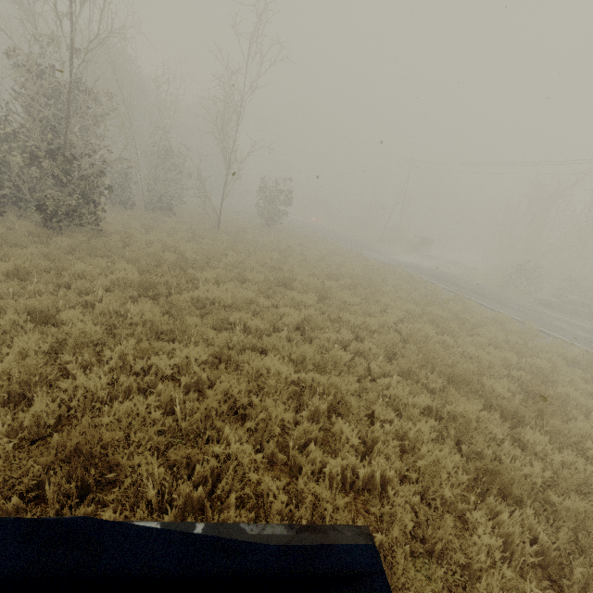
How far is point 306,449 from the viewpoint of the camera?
4.02 meters

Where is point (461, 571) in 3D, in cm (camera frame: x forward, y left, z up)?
(317, -177, -294)

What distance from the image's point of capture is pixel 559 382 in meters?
7.39

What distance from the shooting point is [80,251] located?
9336mm

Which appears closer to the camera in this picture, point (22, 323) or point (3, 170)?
point (22, 323)

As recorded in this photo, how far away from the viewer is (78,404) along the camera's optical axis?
4.01 meters

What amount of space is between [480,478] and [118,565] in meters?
4.79

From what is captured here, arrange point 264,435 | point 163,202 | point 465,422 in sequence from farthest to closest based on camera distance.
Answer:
point 163,202
point 465,422
point 264,435

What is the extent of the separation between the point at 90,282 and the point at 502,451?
9.29m

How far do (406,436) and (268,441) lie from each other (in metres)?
2.22

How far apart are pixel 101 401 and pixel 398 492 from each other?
424 centimetres

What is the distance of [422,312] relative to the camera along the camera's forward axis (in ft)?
39.1

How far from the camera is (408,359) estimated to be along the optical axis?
7074 mm

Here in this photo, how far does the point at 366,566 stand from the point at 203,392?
3807 mm

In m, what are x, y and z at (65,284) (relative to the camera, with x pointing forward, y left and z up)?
(7.18, 5.60, 0.28)

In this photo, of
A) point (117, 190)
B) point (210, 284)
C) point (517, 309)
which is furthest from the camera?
point (117, 190)

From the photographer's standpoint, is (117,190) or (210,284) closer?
(210,284)

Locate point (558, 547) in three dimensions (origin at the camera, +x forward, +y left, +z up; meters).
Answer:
(3.44, -3.04, -2.91)

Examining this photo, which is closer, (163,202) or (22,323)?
(22,323)

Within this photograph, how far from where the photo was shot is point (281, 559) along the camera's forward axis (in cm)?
160
